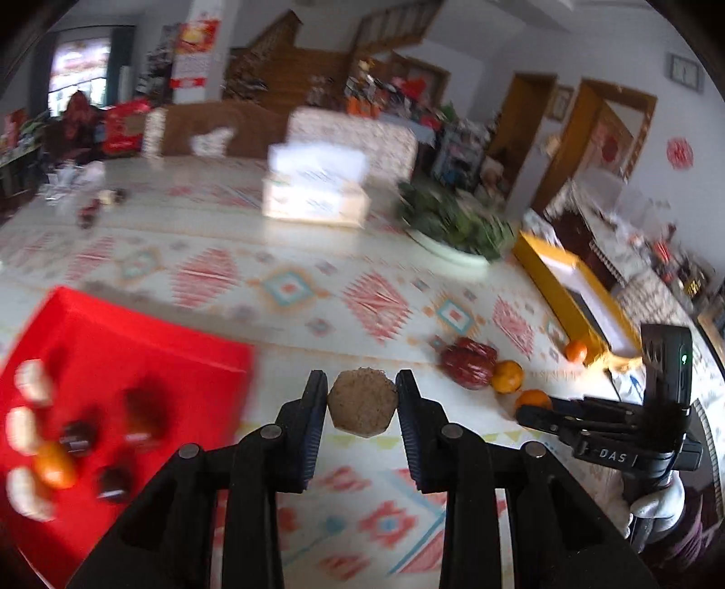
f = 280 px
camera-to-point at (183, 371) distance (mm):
174
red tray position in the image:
(135, 335)
